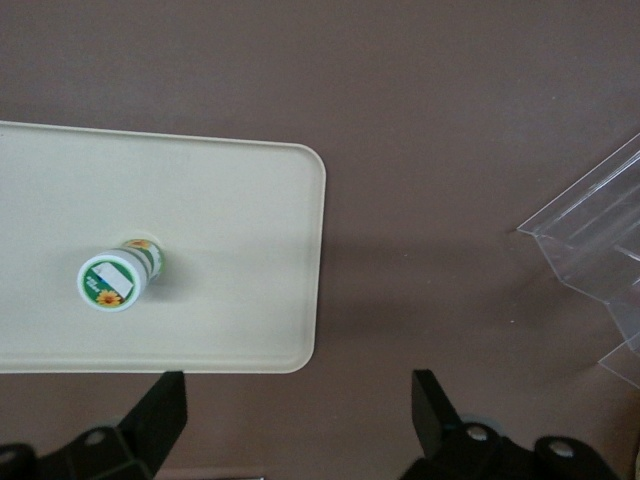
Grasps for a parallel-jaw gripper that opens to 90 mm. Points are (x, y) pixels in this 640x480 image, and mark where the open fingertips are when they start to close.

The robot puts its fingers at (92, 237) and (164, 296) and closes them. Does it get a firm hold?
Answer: Yes

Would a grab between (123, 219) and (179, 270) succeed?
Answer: No

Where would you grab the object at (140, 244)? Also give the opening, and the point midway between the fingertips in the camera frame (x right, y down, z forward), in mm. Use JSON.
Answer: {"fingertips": [[94, 244], [147, 304]], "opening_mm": 76, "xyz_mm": [-196, 33, 369]}

